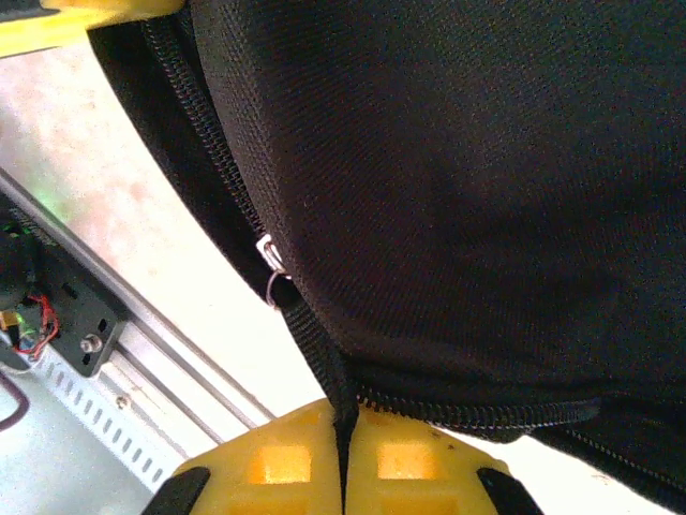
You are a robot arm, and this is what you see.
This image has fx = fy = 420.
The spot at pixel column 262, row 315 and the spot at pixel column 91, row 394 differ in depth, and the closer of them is the spot at pixel column 262, row 315.
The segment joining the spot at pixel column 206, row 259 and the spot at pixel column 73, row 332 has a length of 13.2 cm.
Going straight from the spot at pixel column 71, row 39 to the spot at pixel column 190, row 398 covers 24.3 cm.
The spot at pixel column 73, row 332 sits 30.6 cm from the camera.
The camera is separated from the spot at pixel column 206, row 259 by 26.2 cm.
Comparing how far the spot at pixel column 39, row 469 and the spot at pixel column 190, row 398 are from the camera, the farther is the spot at pixel column 39, row 469.
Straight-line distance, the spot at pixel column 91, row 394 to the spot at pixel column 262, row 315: 17.6 cm.
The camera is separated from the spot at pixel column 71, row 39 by 10.5 cm.
